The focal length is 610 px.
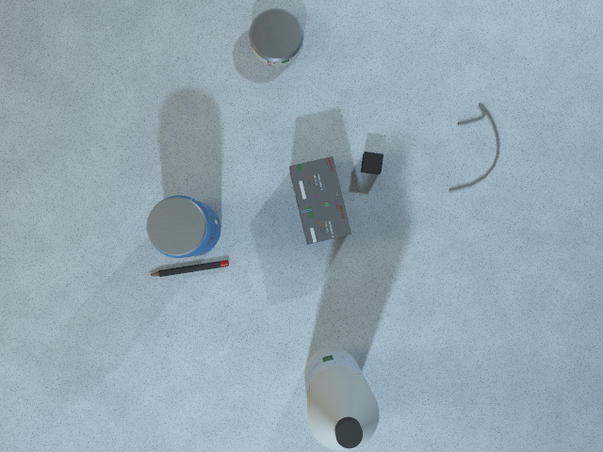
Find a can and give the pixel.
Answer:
[276, 37]

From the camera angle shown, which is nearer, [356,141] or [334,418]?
[334,418]

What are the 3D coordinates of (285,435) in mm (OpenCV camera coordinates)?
(-26, 332, 975)

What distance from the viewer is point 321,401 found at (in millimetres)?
729

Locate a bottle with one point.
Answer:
(339, 400)

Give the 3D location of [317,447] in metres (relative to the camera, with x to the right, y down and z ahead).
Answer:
(0.025, 0.353, 0.975)

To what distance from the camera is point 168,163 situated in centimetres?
98.6

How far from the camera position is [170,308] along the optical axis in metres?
0.979

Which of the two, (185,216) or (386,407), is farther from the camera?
(386,407)

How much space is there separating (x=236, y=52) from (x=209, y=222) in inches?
12.09

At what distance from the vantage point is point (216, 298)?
3.216 ft

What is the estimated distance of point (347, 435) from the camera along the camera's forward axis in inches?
26.29

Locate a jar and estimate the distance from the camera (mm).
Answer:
(183, 227), 838 mm

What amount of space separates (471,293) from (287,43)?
494mm

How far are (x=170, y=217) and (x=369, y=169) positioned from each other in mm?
319

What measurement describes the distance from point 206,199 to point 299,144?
0.171 m

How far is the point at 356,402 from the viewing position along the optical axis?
714mm

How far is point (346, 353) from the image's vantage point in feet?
3.110

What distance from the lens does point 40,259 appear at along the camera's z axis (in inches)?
38.54

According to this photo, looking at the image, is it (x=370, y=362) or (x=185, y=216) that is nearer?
(x=185, y=216)
